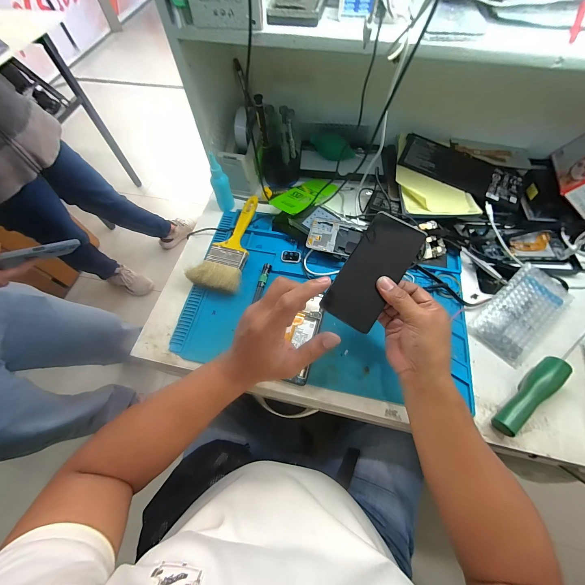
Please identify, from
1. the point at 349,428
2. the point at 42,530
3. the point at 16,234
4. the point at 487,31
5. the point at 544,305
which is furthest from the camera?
the point at 16,234

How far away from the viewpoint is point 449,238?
499mm

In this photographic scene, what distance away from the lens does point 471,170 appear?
0.532 m

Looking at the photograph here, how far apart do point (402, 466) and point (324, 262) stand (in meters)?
0.396

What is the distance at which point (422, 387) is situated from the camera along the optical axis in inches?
11.89

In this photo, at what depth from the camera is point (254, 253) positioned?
0.504 m

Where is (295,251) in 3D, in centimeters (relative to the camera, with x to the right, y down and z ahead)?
(0.7, -7.9, 49.9)

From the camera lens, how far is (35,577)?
0.650 ft

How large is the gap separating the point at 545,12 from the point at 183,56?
0.493 metres

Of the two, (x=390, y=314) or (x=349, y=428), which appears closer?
(x=390, y=314)

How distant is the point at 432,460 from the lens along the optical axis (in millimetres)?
308

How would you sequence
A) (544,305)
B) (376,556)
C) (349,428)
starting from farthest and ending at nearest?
(349,428) → (544,305) → (376,556)

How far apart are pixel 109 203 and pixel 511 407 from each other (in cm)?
132.2

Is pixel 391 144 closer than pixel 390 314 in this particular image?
No

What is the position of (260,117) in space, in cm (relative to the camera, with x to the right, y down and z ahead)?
(-6.3, -34.0, 50.6)

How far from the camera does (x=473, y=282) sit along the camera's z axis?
18.95 inches

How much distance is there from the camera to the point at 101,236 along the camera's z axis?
1.479 metres

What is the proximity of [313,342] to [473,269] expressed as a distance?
38.7 cm

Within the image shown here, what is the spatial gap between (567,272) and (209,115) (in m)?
0.729

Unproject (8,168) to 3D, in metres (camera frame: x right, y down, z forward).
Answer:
(-0.717, -0.312, 0.659)

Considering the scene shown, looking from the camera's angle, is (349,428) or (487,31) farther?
(349,428)

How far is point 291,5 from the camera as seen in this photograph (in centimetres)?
34.6

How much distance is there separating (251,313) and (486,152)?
0.618 metres
